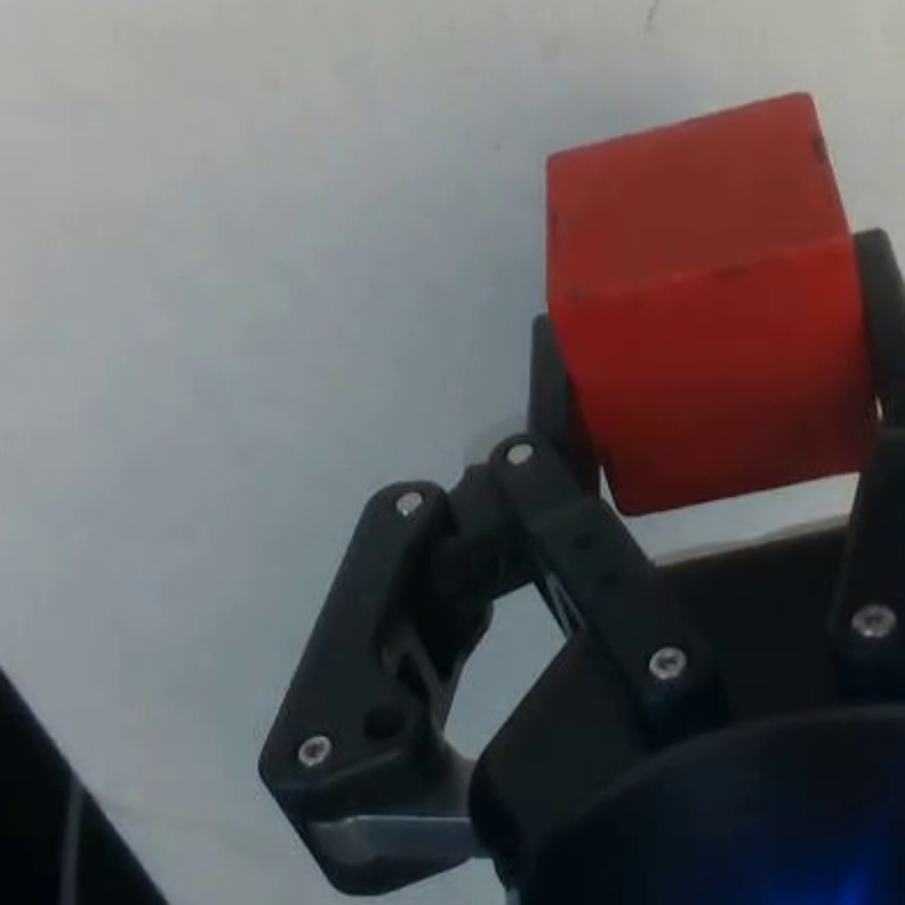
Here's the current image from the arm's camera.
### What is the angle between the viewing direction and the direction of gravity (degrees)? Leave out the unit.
40

